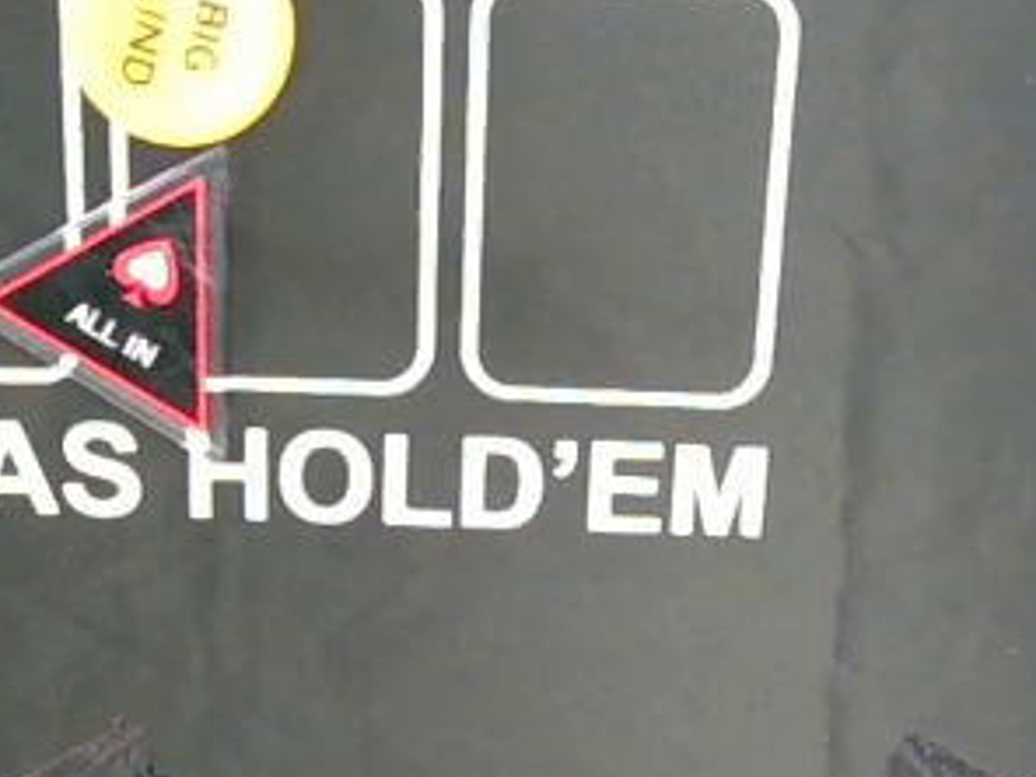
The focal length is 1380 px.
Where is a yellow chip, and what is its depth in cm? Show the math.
Position in the image: (183, 12)
Edge pixels: (68, 24), (292, 24)
Apparent span = 292 - 68 = 224 px
Real span ≈ 4.8 cm
Distance = focal length · real span / apparent span = 1380 · 4.8 / 224 = 29.6 cm
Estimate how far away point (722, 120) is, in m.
0.308
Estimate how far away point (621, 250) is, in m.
0.314
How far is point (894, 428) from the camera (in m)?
0.329
